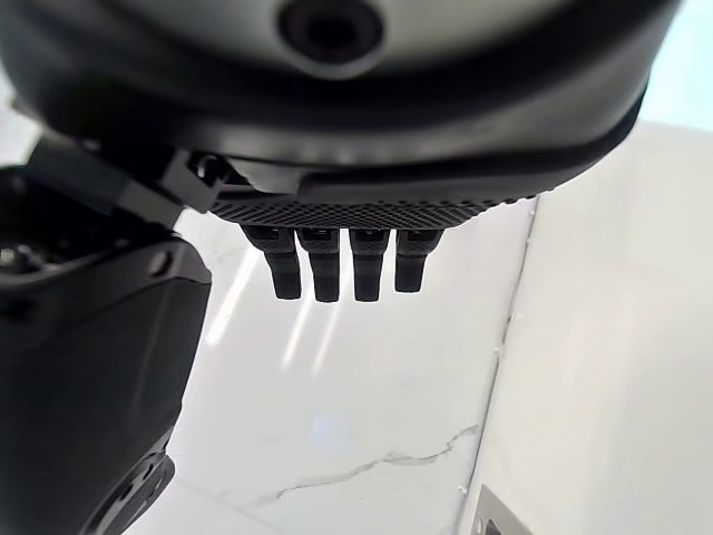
**Question:** Where along the depth axis is pixel (179, 268), counting from the camera?
**Answer:** 62 millimetres

**Question:** What depth does the camera see pixel (529, 318) at?
**Answer:** 493 millimetres

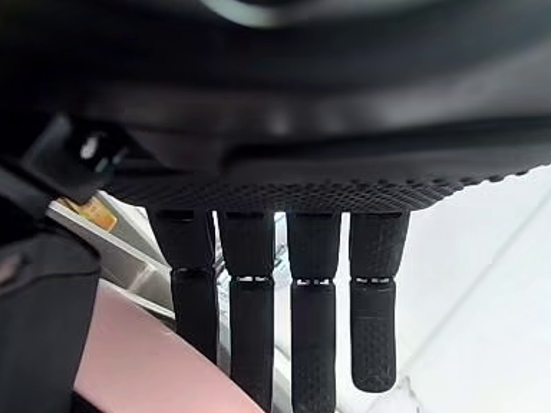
**Question:** Where along the depth axis is pixel (16, 254), counting from the camera?
**Answer:** 59 millimetres

**Question:** What depth does the camera see pixel (23, 387) at?
**Answer:** 68 millimetres

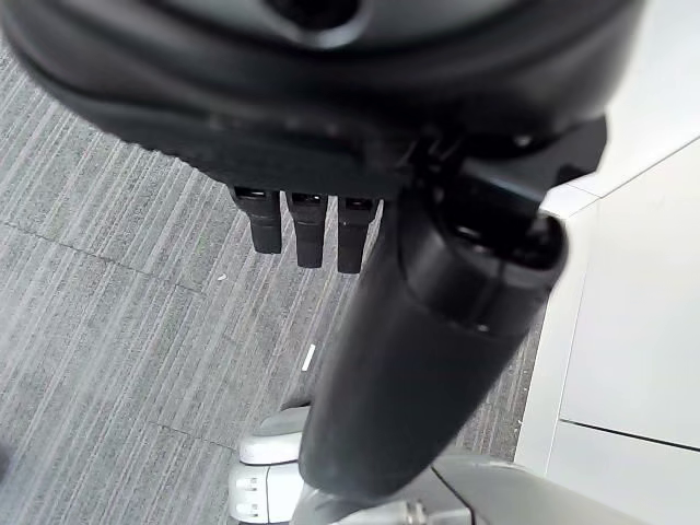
**Question:** Where along the depth axis is pixel (260, 276), counting from the camera?
**Answer:** 666 millimetres

**Question:** What depth does the camera see pixel (225, 253) at?
**Answer:** 668 millimetres

